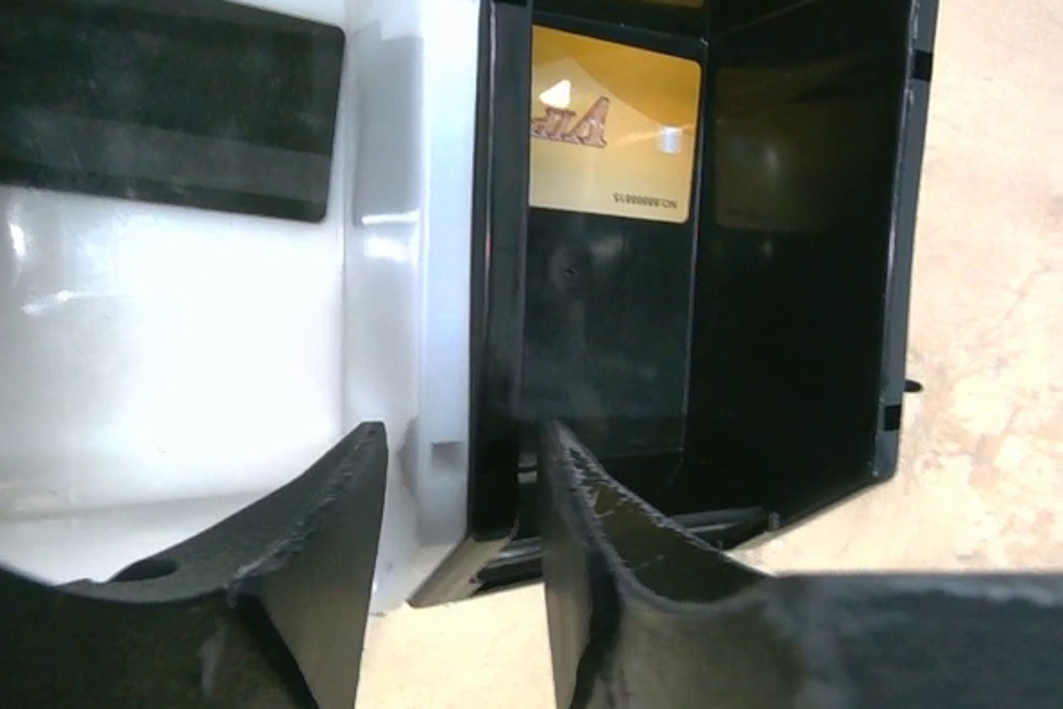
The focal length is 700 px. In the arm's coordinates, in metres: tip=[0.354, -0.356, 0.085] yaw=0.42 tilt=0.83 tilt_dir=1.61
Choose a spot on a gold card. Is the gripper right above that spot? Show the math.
Gold card: at (611, 106)
Where the gripper would land: (460, 436)
Offset right in the image: about 0.074 m
Offset up in the image: about 0.089 m
Image right, in the arm's axes = (cos(yaw), sin(yaw)) = (cos(0.42), sin(0.42)) = (0.913, 0.408)
Image up, in the arm's axes = (-sin(yaw), cos(yaw)) = (-0.408, 0.913)
Move = offset right * image right + offset up * image up = 0.074 * (0.913, 0.408) + 0.089 * (-0.408, 0.913) = (0.031, 0.111) m
Target = tip + move = (0.354, -0.356) + (0.031, 0.111) = (0.385, -0.245) m
Distance to move = sqrt(0.031^2 + 0.111^2) = 0.115 m
Lined up (within 0.02 m)? 0.115 >= 0.02, so no
